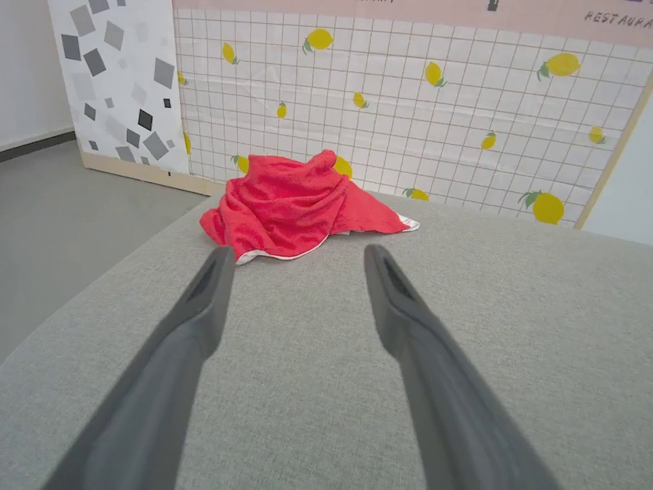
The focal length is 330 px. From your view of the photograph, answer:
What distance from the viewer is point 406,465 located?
21.3cm

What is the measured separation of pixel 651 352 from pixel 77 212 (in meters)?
1.425

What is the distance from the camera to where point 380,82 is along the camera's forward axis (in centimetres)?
89.9

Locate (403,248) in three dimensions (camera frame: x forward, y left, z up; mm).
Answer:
(391, -87, -3)

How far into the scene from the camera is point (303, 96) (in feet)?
3.155

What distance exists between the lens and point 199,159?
3.823ft

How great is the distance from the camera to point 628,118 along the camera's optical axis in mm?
818

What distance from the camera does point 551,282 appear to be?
36.7 centimetres

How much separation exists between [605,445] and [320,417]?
0.188 metres

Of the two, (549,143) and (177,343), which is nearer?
(177,343)

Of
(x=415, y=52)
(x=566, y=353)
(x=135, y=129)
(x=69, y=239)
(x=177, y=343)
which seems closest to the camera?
(x=177, y=343)

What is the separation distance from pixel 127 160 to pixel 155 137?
0.209 m

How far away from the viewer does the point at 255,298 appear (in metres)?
0.307

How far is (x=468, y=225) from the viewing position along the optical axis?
0.462 m

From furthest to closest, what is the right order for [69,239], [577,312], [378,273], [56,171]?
[56,171] → [69,239] → [577,312] → [378,273]

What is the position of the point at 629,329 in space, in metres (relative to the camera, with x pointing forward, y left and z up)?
(0.320, -0.270, -0.075)

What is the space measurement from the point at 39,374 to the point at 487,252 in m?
0.453

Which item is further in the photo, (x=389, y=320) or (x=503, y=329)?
(x=503, y=329)

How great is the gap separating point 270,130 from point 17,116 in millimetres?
1349

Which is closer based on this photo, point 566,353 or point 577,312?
point 566,353

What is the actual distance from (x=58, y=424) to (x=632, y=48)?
1156mm

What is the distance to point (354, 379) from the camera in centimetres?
25.2

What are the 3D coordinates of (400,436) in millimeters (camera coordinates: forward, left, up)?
(225, -47, -125)
